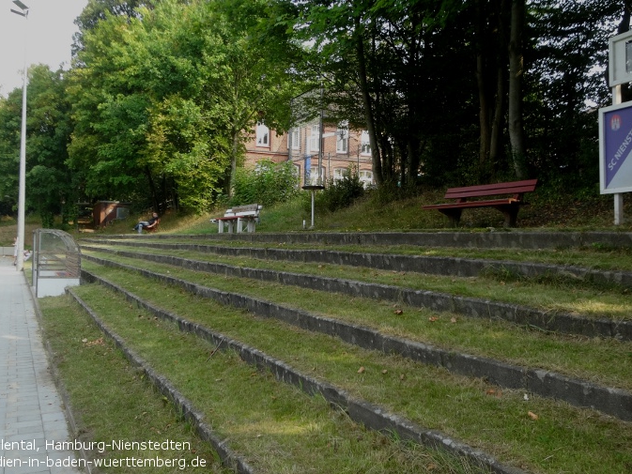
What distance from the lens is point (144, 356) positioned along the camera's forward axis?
18.8 ft

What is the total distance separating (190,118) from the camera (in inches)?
997

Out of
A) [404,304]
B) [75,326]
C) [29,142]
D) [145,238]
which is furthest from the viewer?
[29,142]

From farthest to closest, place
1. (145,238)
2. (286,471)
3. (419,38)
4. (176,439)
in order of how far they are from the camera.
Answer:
(145,238) > (419,38) > (176,439) > (286,471)

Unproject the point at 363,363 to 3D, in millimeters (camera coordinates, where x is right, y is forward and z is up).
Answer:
(389, 4127, -1032)

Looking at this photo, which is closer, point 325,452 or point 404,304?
point 325,452

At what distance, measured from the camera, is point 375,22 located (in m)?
13.6

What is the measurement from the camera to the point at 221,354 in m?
5.38

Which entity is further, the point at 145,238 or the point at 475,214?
the point at 145,238

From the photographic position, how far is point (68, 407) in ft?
16.0

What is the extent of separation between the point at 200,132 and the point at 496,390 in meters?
25.3

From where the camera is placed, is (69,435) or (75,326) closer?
(69,435)

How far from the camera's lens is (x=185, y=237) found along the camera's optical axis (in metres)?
18.6

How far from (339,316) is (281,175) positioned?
18033 millimetres

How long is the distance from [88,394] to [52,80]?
40358 millimetres

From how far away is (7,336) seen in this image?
894cm

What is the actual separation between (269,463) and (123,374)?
3.15m

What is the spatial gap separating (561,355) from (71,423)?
4.12 metres

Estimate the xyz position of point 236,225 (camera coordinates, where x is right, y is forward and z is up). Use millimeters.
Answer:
(-2999, 19001, 422)

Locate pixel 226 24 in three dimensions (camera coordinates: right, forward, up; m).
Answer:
(-2.62, 14.87, 6.23)

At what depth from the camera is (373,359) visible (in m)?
4.19

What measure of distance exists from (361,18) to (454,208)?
6.30 metres

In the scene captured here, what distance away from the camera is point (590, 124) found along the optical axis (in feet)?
32.4
